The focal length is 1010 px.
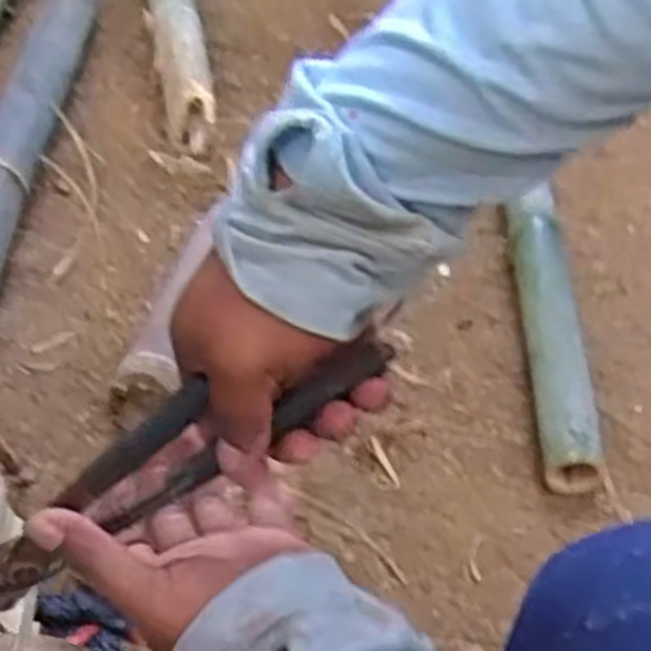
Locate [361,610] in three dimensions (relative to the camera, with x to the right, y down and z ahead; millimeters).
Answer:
(15, 117, 409)

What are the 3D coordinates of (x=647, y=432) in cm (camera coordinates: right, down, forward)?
(33.5, 11.8, 111.4)

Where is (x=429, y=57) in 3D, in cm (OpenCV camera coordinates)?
(3.1, -8.3, 35.0)

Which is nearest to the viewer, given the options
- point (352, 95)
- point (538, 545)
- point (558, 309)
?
point (352, 95)

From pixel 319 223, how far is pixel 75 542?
6.33 inches

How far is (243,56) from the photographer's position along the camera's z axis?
174.1cm

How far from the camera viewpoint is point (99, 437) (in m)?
1.08

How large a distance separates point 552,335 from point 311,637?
82.9 cm

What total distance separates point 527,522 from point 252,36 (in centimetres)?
108.3

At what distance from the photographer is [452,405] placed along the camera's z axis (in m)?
1.14

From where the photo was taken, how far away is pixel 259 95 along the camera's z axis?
5.487 ft

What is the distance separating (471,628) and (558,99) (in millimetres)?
670

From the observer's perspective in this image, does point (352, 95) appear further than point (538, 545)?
No

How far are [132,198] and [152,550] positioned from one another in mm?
1017

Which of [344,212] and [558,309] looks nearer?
[344,212]

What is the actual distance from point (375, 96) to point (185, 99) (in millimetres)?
1166

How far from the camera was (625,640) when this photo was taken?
1.707ft

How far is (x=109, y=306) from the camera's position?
4.107 ft

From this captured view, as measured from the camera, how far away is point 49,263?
51.06 inches

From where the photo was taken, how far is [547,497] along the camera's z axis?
3.452ft

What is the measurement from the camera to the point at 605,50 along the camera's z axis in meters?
0.34

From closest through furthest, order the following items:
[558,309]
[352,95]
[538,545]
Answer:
[352,95] < [538,545] < [558,309]
